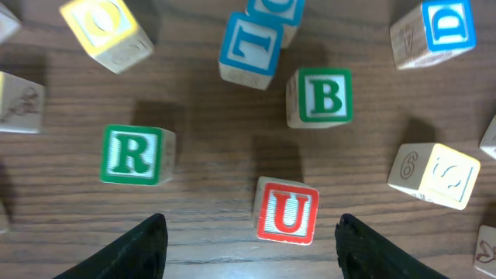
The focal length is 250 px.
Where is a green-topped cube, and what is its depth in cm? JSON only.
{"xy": [138, 146], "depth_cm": 12.8}
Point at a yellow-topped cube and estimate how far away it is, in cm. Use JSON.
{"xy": [111, 35], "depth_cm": 12.9}
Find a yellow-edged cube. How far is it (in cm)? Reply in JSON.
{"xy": [435, 173], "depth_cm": 13.9}
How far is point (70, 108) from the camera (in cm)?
15.5
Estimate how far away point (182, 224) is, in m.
0.16
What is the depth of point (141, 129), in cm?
12.8
